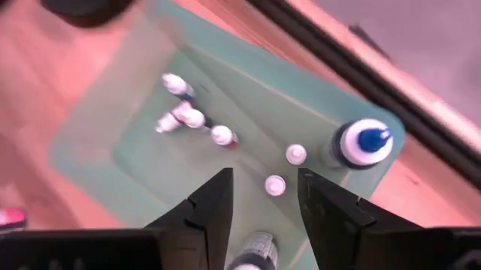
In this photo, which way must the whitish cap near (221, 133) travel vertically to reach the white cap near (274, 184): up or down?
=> down
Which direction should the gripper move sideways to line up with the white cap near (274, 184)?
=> right
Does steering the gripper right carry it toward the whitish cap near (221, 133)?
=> no
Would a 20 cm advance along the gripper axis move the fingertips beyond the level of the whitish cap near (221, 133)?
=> yes
